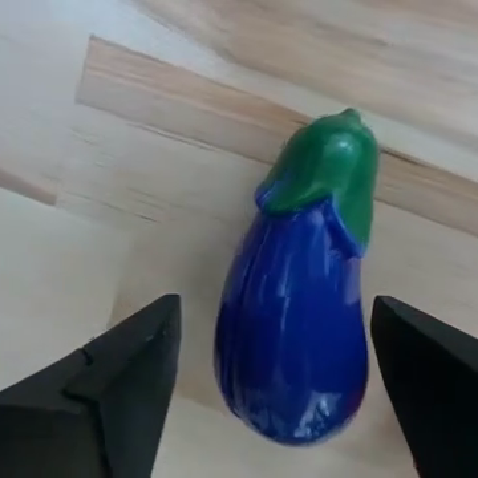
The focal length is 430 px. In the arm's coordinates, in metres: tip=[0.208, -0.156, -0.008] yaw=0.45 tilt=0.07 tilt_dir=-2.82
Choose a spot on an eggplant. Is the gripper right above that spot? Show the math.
Eggplant: pixel (299, 308)
Spot straight below the gripper: (286, 318)
Offset right in the picture ≈ 0.002 m
Offset up in the picture ≈ 0.013 m
Picture right, in the arm's axes = (cos(yaw), sin(yaw)) = (cos(0.45), sin(0.45)) = (0.900, 0.435)
Picture up, in the arm's axes = (-sin(yaw), cos(yaw)) = (-0.435, 0.900)
Move = offset right * picture right + offset up * picture up = 0.002 * (0.900, 0.435) + 0.013 * (-0.435, 0.900) = (-0.004, 0.013) m
New position = tip + move = (0.208, -0.156) + (-0.004, 0.013) = (0.204, -0.143) m
Length of the move = sqrt((-0.004)^2 + 0.013^2) = 0.014 m
Lined up (within 0.02 m)? 0.014 < 0.02, so yes
